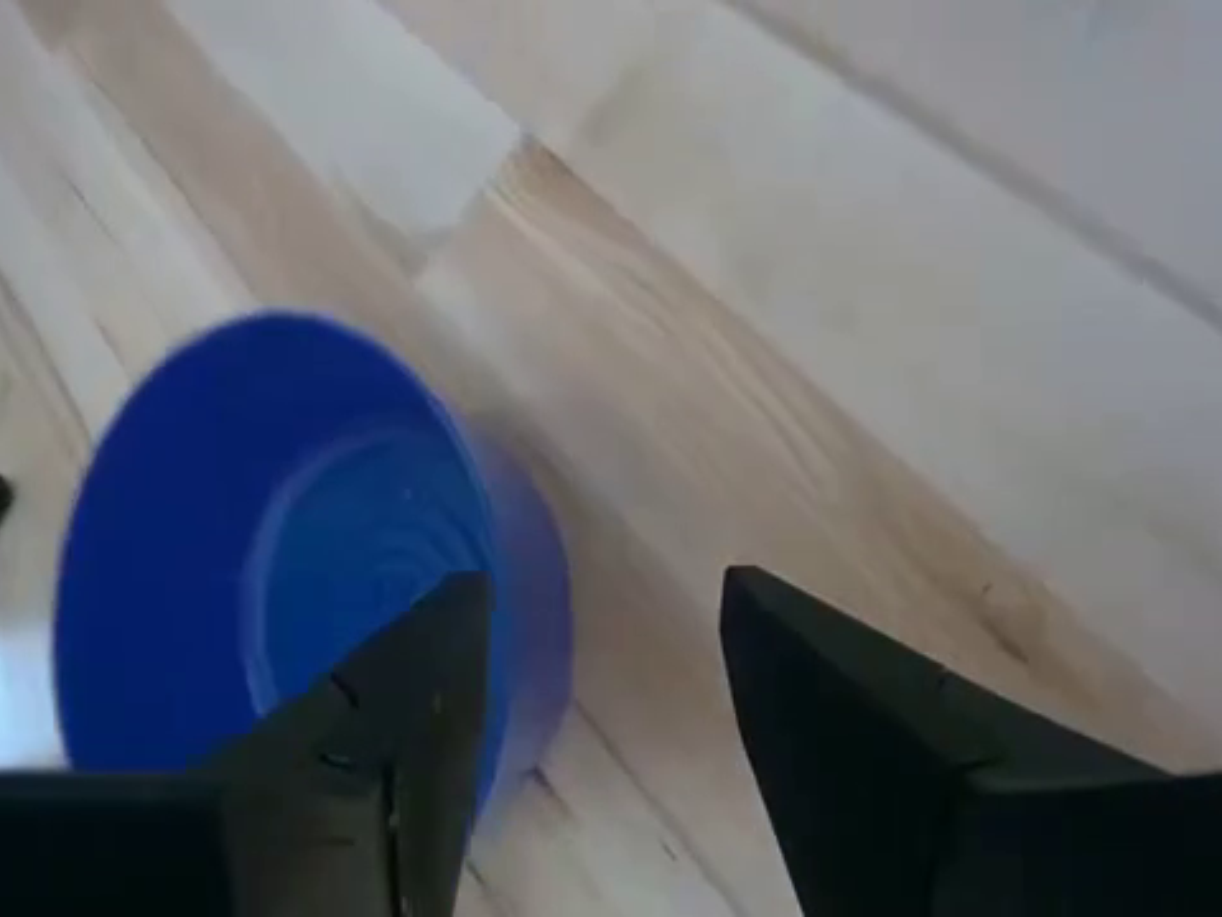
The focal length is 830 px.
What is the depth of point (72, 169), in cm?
28.5
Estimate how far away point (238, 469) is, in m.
0.195
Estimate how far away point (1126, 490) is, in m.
0.127
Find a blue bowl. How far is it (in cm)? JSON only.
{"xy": [291, 492], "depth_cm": 20.5}
